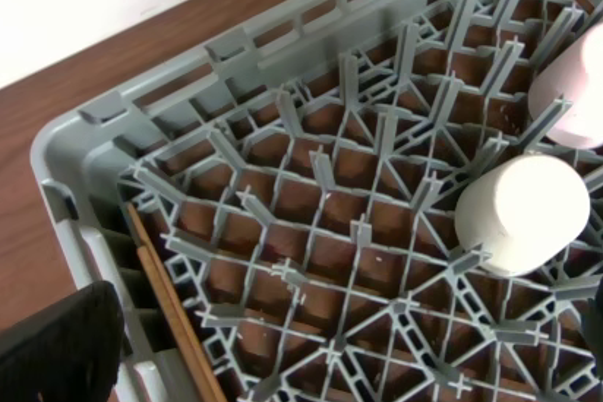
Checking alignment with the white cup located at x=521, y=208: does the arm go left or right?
right
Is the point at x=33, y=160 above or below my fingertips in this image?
above
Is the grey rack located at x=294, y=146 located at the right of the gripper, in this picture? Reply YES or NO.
NO
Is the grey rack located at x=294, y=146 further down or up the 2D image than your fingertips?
up
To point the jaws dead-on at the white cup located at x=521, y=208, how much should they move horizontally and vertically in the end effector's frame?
10 centimeters to the right / 8 centimeters down
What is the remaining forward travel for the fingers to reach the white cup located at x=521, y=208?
17 centimeters
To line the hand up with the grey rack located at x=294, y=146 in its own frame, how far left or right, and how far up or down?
5 centimeters to the left / 9 centimeters down
